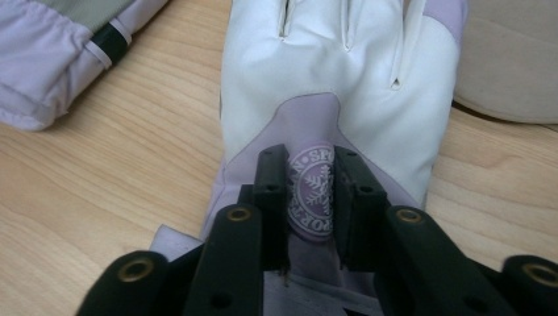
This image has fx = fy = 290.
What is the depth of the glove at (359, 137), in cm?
12.6
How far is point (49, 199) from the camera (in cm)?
15.2
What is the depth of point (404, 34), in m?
0.132
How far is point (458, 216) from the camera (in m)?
0.135
